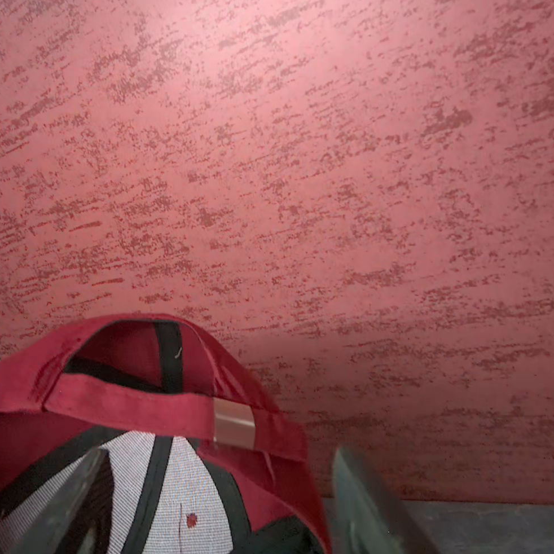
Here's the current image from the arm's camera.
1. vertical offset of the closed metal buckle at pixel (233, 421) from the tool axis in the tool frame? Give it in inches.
down 2.1
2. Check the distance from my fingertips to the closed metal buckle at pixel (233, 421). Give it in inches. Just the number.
3.2
